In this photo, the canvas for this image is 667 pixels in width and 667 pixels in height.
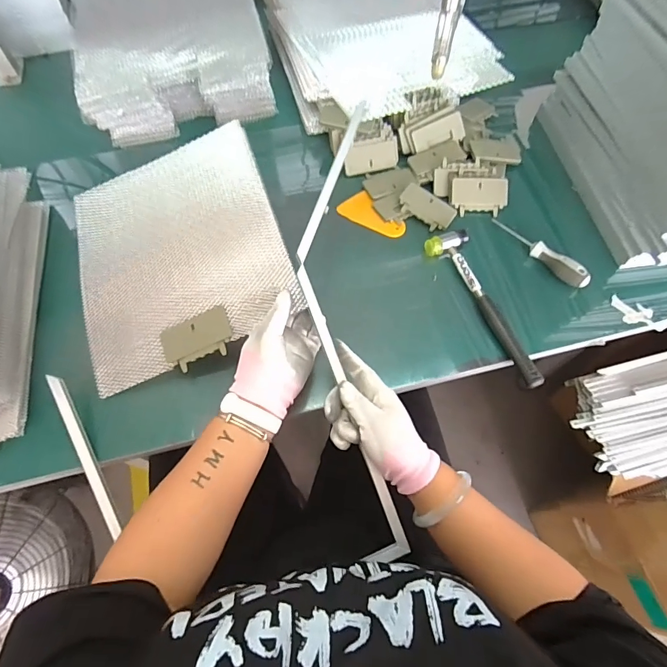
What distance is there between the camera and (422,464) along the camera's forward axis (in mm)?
429

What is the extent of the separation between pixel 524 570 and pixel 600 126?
597mm

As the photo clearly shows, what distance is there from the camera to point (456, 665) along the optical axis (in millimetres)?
245

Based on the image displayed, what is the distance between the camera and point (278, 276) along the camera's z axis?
0.484 metres

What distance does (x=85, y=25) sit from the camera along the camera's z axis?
81.3cm

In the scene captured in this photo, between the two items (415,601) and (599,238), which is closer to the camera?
(415,601)

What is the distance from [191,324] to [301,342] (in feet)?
0.437

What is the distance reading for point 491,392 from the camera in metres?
1.203

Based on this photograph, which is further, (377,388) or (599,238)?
(599,238)

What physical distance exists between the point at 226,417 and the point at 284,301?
139mm

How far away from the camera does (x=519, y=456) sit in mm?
1173

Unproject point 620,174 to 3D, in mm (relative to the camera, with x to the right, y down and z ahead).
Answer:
(392, -217, 570)

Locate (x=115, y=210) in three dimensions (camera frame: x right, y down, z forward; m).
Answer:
(-0.307, -0.174, 0.586)

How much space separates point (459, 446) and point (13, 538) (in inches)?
43.06

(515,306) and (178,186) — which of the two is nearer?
(178,186)

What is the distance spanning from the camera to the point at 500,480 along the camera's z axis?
1187 millimetres

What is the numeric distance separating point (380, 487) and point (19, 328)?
465 mm

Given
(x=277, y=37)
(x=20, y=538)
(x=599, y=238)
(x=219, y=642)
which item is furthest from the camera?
(x=20, y=538)

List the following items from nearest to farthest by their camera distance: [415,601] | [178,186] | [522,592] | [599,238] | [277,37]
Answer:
[415,601] → [522,592] → [178,186] → [599,238] → [277,37]

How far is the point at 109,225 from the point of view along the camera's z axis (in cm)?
57.6

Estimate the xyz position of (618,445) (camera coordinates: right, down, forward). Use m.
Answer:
(0.453, 0.178, 0.660)

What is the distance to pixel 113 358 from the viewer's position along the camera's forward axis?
50.3 cm

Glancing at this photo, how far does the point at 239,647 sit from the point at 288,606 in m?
0.040
